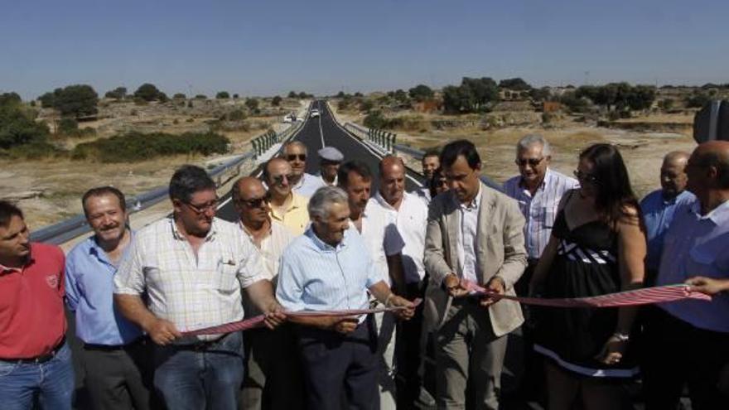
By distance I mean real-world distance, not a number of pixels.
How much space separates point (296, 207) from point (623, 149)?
3039 cm

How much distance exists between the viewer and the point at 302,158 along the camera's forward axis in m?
6.65

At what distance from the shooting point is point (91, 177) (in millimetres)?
24109

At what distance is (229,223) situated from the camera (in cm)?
373

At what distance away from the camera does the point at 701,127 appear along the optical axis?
523 cm

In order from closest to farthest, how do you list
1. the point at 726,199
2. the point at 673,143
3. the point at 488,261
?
the point at 726,199, the point at 488,261, the point at 673,143

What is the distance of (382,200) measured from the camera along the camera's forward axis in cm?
488

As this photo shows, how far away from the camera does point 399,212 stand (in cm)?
486

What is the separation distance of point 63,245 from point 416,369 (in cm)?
838

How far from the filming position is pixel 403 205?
16.1 feet

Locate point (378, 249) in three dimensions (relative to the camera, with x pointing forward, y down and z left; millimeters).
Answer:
(4516, 328, -106)

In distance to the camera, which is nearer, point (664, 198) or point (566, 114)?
point (664, 198)

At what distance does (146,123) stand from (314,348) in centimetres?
7736

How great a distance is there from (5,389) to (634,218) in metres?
3.62

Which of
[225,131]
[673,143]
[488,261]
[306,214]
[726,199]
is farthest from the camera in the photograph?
[225,131]

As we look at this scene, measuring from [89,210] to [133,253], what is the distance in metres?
0.50

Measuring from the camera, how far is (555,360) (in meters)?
3.78

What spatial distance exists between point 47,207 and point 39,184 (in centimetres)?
667

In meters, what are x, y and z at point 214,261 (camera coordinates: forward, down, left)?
(3.48, 0.32, 0.85)

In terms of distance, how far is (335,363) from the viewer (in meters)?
3.77

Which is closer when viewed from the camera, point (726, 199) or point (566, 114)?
point (726, 199)

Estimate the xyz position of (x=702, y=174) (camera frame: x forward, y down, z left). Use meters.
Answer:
(3.22, -0.16, -1.77)
